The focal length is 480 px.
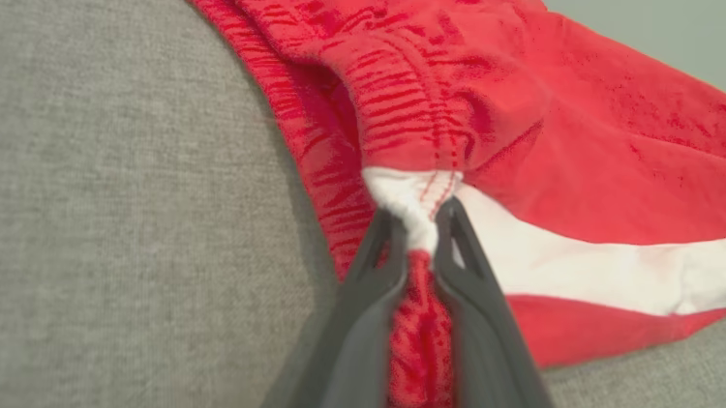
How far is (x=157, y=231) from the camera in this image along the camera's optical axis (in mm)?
110

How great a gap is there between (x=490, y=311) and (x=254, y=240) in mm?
64

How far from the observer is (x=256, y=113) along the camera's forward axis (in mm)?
144

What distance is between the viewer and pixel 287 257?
4.67 inches

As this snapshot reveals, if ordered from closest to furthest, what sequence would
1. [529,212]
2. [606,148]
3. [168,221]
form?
[168,221], [529,212], [606,148]

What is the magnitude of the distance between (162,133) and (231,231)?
3.3 centimetres

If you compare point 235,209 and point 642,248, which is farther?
point 642,248

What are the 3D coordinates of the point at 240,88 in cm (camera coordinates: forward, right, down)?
(14.8, -3.7, -3.6)

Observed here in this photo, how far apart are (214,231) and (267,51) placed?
6.8cm

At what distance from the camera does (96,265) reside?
0.332 ft

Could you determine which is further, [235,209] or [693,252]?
[693,252]

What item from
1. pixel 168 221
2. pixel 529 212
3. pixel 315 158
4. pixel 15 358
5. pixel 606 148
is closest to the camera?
pixel 15 358

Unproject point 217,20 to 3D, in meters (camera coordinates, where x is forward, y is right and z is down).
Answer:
(0.160, -0.049, -0.062)

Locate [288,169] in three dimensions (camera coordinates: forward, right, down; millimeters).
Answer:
(136, -21, -10)

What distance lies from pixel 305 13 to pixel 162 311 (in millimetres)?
108

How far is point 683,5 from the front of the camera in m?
0.685

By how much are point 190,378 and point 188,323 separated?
0.011 metres

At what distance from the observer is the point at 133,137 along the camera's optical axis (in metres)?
0.122

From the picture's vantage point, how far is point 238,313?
10.7 cm

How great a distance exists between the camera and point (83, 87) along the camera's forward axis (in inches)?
4.94

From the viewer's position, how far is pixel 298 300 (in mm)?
113

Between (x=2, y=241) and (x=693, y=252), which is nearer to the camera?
(x=2, y=241)

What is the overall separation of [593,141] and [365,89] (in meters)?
0.121
